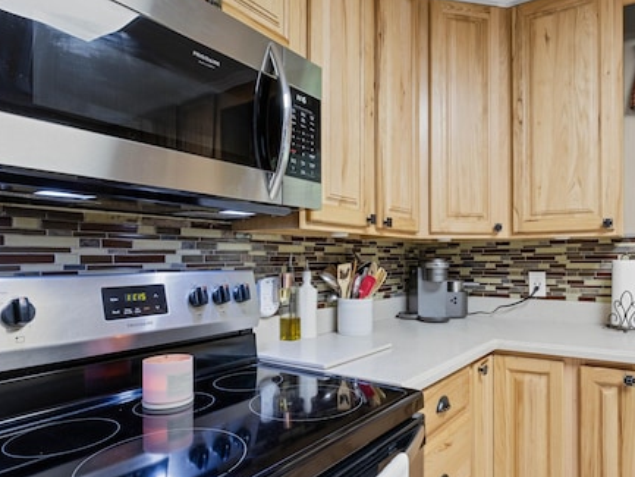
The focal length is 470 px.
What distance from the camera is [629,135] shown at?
1990mm

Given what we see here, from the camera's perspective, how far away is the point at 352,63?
61.2 inches

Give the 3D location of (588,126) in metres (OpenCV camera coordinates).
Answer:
(1.09, -0.45, 1.79)

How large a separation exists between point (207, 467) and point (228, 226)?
891 millimetres

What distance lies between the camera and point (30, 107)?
79cm

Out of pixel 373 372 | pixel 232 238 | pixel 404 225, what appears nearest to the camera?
pixel 373 372

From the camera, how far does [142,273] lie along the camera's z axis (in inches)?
46.5

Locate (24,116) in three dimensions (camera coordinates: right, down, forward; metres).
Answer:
(-0.43, -0.18, 0.78)

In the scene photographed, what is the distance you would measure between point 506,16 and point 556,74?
1.14 feet

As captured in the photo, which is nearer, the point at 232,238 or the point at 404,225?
the point at 232,238

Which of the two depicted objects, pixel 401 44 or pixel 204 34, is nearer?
pixel 204 34

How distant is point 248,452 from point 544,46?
1934 mm

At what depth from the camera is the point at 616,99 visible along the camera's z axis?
175 cm

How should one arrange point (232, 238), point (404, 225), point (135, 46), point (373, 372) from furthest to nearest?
point (404, 225) → point (232, 238) → point (373, 372) → point (135, 46)

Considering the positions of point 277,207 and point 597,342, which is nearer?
point 277,207

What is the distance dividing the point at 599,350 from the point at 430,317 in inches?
30.2

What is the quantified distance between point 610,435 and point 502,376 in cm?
39

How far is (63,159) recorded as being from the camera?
0.81m

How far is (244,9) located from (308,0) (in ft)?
0.98

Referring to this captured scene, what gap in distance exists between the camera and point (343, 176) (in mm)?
1510

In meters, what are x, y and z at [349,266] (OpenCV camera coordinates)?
(0.13, 0.11, 1.82)

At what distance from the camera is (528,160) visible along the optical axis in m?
1.93

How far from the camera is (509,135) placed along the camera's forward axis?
1985 millimetres
